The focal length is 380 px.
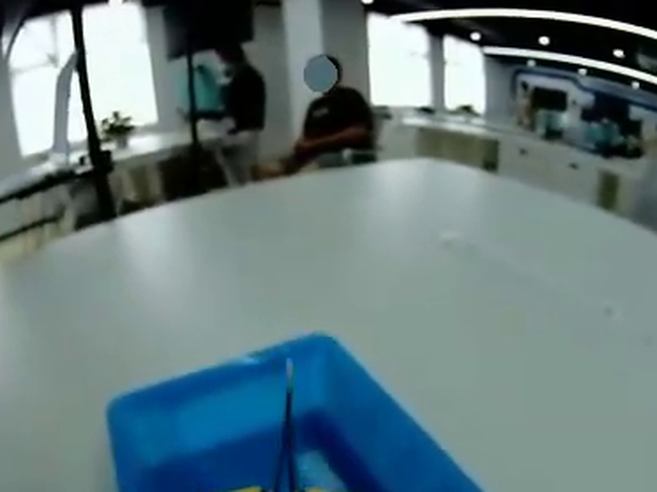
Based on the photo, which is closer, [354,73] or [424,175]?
[424,175]

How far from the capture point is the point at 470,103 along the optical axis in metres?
5.555

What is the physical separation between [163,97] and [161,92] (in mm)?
65

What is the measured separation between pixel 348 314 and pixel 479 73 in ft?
21.392

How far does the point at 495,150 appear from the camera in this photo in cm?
255.0

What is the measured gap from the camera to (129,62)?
3209 mm

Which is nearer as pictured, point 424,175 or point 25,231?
point 424,175

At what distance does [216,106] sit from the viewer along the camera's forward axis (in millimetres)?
1734

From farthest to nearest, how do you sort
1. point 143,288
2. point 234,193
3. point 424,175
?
1. point 424,175
2. point 234,193
3. point 143,288

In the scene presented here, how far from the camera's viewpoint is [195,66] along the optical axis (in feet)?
5.513

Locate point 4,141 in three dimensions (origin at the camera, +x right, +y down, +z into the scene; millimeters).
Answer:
(-3191, -1262, 2645)

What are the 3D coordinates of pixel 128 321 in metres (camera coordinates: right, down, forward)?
(-0.184, 0.066, 0.303)

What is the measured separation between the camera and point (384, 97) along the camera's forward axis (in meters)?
4.712

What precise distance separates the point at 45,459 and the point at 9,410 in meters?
0.072

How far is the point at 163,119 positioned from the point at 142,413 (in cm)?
411.0

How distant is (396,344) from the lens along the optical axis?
278 millimetres

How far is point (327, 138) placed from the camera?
2109 millimetres

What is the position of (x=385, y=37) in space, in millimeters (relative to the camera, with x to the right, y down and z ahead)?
(850, -2849, 4482)

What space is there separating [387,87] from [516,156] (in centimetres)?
281.8

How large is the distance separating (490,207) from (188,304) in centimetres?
55.0

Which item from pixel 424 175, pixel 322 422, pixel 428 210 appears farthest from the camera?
pixel 424 175

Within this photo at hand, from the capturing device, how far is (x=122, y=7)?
9.654 feet

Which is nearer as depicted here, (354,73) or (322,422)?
(322,422)
